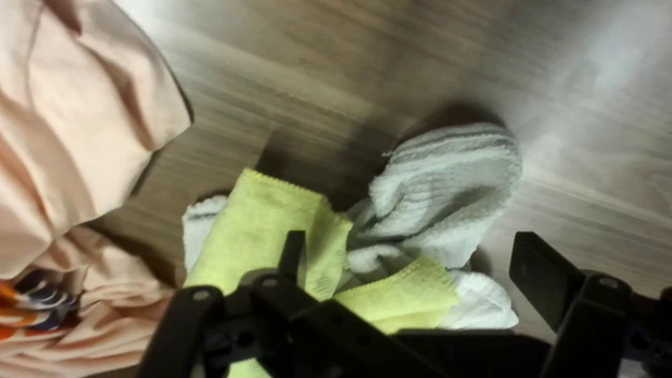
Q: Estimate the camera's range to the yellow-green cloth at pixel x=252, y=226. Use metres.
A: 0.189 m.
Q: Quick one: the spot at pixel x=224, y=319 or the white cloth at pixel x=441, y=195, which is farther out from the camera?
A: The white cloth at pixel x=441, y=195.
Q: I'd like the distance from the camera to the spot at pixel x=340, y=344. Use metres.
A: 0.083 m.
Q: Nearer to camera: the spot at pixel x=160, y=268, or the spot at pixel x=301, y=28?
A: The spot at pixel x=301, y=28.
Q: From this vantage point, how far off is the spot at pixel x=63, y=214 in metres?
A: 0.199 m.
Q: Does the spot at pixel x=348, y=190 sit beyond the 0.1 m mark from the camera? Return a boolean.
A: True
